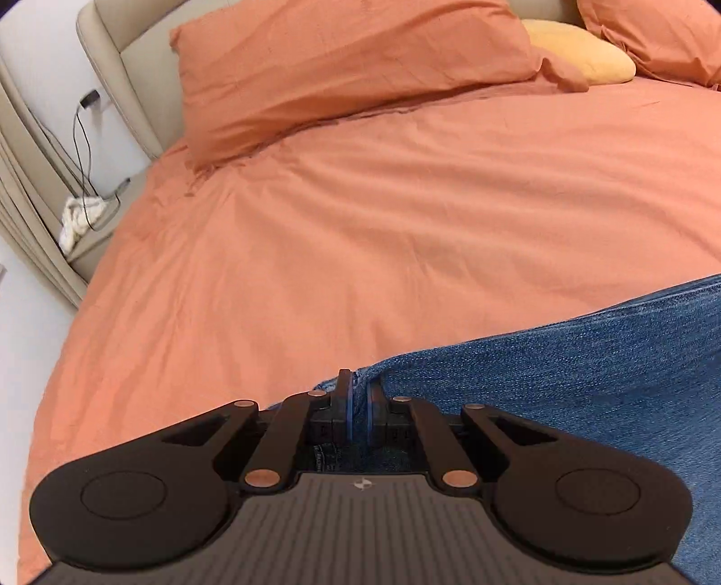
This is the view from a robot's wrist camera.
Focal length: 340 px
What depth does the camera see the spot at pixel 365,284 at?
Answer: The camera is 0.259 m from the spot at pixel 365,284.
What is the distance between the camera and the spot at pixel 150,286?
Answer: Roughly 0.366 m from the viewpoint.
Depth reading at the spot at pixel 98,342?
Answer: Approximately 0.339 m.
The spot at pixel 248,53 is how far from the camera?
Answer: 0.443 m.
